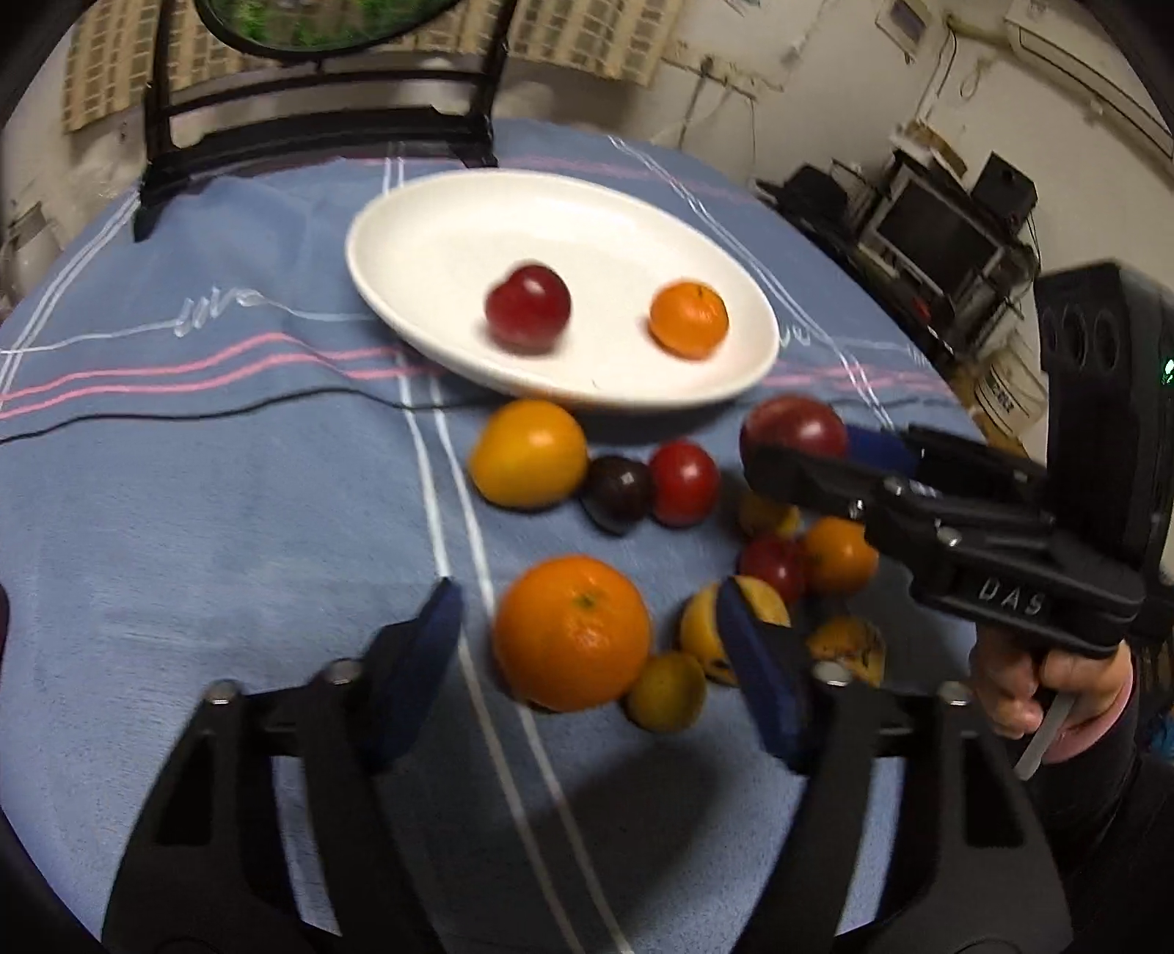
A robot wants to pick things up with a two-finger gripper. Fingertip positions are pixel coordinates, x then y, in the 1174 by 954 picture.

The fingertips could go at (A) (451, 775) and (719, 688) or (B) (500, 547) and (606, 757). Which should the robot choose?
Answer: B

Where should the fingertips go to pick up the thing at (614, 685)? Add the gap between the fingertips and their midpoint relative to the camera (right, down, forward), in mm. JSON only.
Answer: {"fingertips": [[437, 622], [680, 658]], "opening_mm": 78, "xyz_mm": [-7, 55, 130]}

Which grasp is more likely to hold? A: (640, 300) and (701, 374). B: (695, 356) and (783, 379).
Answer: A

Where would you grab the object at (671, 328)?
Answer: [[632, 319], [729, 347]]

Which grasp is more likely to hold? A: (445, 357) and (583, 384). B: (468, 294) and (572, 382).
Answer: B

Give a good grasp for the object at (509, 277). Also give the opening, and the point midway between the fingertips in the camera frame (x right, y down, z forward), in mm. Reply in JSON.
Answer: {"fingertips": [[461, 319], [585, 344]], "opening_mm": 60, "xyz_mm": [-30, -63, 203]}

